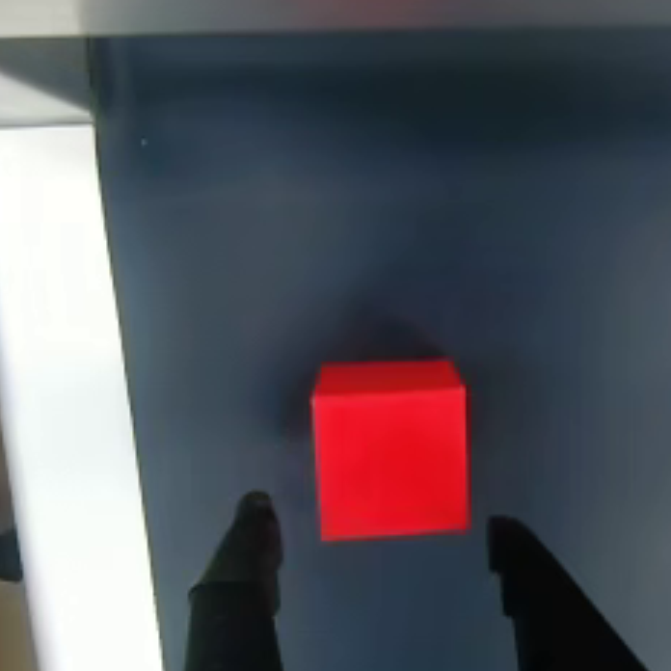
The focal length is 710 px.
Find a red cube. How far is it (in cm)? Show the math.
Position in the image: (389, 449)
Edge pixels: (317, 452), (464, 446)
Apparent size = √((464 - 317)² + (452 - 446)²) = 147 px
True size ≈ 3.0 cm
Distance = focal length × true size / apparent size = 710 × 3.0 / 147 = 14.5 cm
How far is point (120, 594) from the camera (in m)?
0.177
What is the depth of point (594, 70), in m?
0.178
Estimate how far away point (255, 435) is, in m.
0.178
